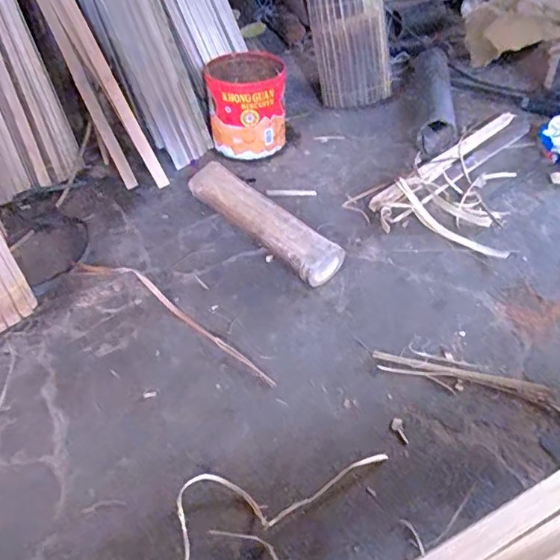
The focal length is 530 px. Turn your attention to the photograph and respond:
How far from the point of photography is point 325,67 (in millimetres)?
1140

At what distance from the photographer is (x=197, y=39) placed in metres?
1.10

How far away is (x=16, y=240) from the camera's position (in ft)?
2.94

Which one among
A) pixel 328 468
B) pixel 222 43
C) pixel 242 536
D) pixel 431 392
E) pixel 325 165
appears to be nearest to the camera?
pixel 242 536

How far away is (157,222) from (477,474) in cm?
62.6

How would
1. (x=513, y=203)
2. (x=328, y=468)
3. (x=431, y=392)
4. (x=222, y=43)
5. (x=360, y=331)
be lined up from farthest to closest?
(x=222, y=43) → (x=513, y=203) → (x=360, y=331) → (x=431, y=392) → (x=328, y=468)

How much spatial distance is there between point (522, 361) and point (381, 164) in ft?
1.74

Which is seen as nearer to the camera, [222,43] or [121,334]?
[121,334]

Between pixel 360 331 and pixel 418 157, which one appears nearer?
pixel 360 331

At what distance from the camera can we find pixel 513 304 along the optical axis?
29.75 inches

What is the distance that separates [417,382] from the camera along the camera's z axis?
66.3cm

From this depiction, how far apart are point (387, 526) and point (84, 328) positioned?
468mm

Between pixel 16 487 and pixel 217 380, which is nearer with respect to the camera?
pixel 16 487

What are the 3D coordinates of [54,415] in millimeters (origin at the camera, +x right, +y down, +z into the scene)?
(-280, 168, 654)

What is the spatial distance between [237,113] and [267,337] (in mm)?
470

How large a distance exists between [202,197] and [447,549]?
2.213 feet

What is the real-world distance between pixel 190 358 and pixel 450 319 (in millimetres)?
363

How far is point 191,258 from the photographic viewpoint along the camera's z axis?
2.762 ft

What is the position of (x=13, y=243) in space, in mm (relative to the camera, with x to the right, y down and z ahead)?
(-453, -63, 895)

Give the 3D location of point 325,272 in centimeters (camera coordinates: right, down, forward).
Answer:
(6.8, -1.2, 77.5)

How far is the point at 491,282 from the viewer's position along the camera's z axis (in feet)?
2.59

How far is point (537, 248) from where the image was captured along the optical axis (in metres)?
0.83

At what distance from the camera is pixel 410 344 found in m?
0.70
